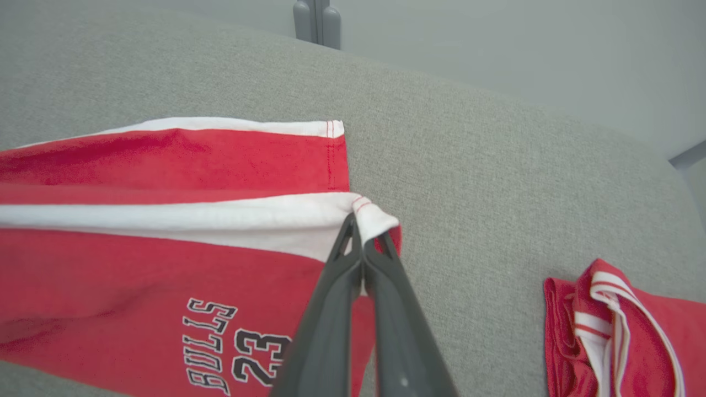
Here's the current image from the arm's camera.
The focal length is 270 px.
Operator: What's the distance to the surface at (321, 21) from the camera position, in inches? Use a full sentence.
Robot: Along the camera's viewing axis, the surface at (321, 21) is 23.4 inches out.
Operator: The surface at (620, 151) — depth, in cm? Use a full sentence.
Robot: In camera coordinates, the surface at (620, 151) has a depth of 30.4 centimetres.
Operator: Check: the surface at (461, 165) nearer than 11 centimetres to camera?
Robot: No.
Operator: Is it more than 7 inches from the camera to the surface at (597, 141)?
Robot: Yes.
